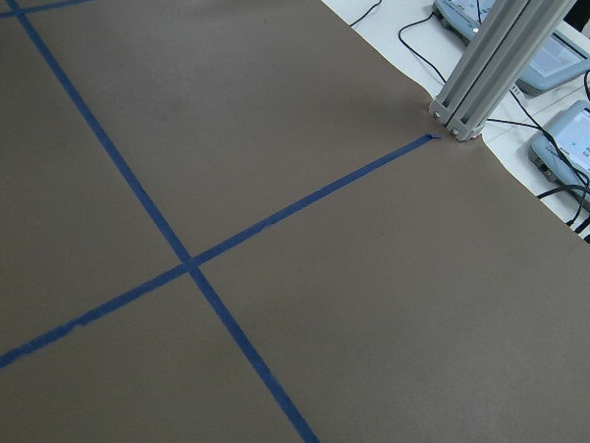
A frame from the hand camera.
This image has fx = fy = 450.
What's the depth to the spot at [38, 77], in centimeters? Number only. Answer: 49.4
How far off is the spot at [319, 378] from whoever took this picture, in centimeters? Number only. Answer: 37.7
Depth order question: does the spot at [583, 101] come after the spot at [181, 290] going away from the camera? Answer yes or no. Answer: Yes
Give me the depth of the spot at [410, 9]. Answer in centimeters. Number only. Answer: 95.1
